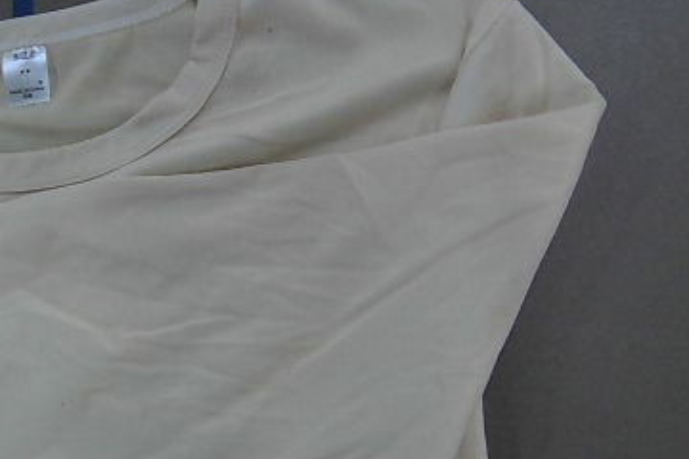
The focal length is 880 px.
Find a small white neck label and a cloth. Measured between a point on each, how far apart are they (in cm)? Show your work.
Small white neck label: at (25, 65), depth: about 39.4 cm
Cloth: at (50, 349), depth: about 37.0 cm
Offset across the image: about 12.5 cm
Depth offset = 39.4 - 37.0 = 2.4 cm
Straight-line distance = sqrt(offset across the image^2 + depth offset^2) = sqrt(12.5^2 + 2.4^2) = 12.7 cm
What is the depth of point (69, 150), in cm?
38.4
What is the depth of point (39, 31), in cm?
39.6
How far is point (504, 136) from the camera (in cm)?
33.0
